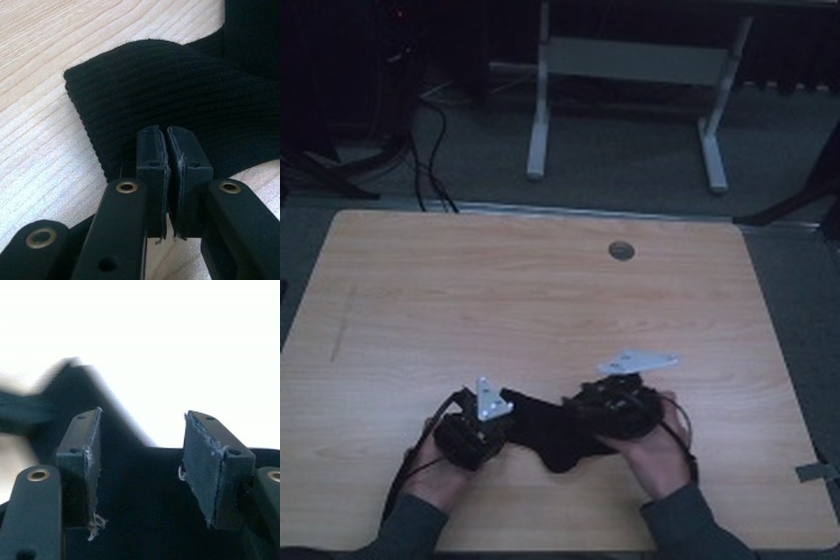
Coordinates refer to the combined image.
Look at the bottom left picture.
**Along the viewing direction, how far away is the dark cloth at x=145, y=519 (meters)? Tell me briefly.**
The camera sees the dark cloth at x=145, y=519 at a depth of 0.147 m.

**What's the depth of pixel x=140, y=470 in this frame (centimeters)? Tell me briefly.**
From the lens, pixel x=140, y=470 is about 16.5 cm away.

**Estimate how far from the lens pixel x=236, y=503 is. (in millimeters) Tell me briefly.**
Pixel x=236, y=503 is at a depth of 78 mm.

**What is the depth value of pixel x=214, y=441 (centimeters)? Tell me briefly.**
From the lens, pixel x=214, y=441 is about 8.2 cm away.

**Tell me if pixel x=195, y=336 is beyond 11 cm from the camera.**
yes

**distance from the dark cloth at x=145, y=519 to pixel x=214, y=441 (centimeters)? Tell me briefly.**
The straight-line distance between the dark cloth at x=145, y=519 and pixel x=214, y=441 is 8.3 cm.

